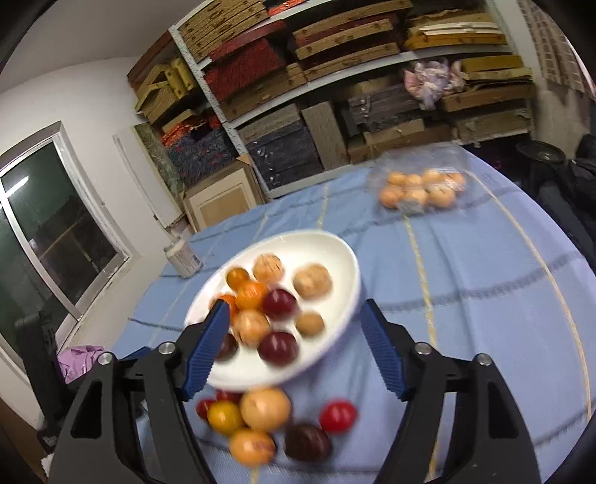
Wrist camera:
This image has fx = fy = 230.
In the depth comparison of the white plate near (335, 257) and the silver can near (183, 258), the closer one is the white plate.
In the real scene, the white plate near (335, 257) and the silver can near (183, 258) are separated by 362 mm, point to point.
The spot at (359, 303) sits 246 mm from the camera.
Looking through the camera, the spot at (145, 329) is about 399 mm away.
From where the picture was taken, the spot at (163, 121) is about 1383 mm away.
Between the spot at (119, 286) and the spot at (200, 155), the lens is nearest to the spot at (119, 286).
